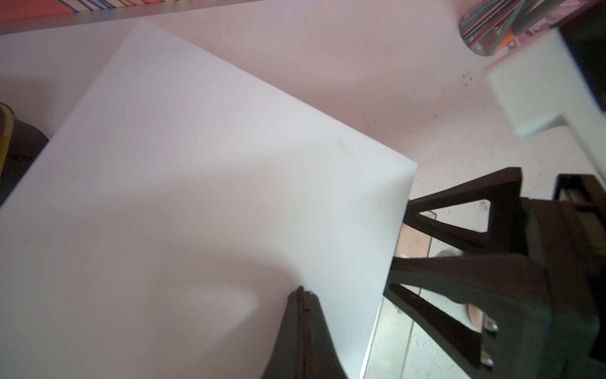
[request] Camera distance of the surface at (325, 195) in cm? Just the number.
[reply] 10.9
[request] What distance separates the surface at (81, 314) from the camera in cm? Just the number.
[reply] 8.3
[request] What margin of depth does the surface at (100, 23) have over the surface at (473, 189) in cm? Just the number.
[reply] 10.8
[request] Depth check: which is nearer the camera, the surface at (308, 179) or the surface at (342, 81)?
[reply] surface at (308, 179)
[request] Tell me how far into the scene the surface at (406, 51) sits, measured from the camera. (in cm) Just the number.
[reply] 34.1
